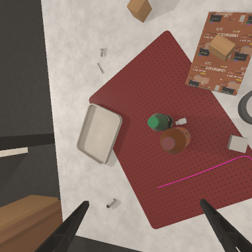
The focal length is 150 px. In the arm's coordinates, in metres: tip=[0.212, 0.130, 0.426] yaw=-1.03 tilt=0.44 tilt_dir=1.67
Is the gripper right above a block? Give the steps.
Block: pixel (237, 143)
Going straight down, the gripper lands at: (189, 144)
Error right in the image ≈ 0.128 m
Error up in the image ≈ 0.013 m
Image right, in the arm's axes = (cos(yaw), sin(yaw)) = (cos(-1.03), sin(-1.03)) = (0.515, -0.857)
Image up, in the arm's axes = (-sin(yaw), cos(yaw)) = (0.857, 0.515)
Move = error right * image right + error up * image up = 0.128 * (0.515, -0.857) + 0.013 * (0.857, 0.515) = (0.077, -0.103) m
Target = tip + move = (0.212, 0.130) + (0.077, -0.103) = (0.289, 0.027) m
Distance to move = sqrt(0.077^2 + (-0.103)^2) = 0.129 m
Lined up (within 0.02 m)? 0.129 >= 0.02, so no
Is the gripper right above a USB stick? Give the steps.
USB stick: pixel (181, 121)
Going straight down, the gripper lands at: (189, 144)
Error right in the image ≈ -0.025 m
Error up in the image ≈ 0.075 m
Image right, in the arm's axes = (cos(yaw), sin(yaw)) = (cos(-1.03), sin(-1.03)) = (0.515, -0.857)
Image up, in the arm's axes = (-sin(yaw), cos(yaw)) = (0.857, 0.515)
Move = error right * image right + error up * image up = -0.025 * (0.515, -0.857) + 0.075 * (0.857, 0.515) = (0.051, 0.060) m
Target = tip + move = (0.212, 0.130) + (0.051, 0.060) = (0.263, 0.190) m
Distance to move = sqrt(0.051^2 + 0.060^2) = 0.079 m
Lined up (within 0.02 m)? 0.079 >= 0.02, so no
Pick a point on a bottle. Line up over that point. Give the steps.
Bottle: pixel (177, 138)
Going straight down, the gripper lands at: (189, 144)
Error right in the image ≈ -0.014 m
Error up in the image ≈ 0.034 m
Image right, in the arm's axes = (cos(yaw), sin(yaw)) = (cos(-1.03), sin(-1.03)) = (0.515, -0.857)
Image up, in the arm's axes = (-sin(yaw), cos(yaw)) = (0.857, 0.515)
Move = error right * image right + error up * image up = -0.014 * (0.515, -0.857) + 0.034 * (0.857, 0.515) = (0.022, 0.030) m
Target = tip + move = (0.212, 0.130) + (0.022, 0.030) = (0.234, 0.160) m
Distance to move = sqrt(0.022^2 + 0.030^2) = 0.037 m
Already lined up (within 0.02 m)? 0.037 >= 0.02, so no
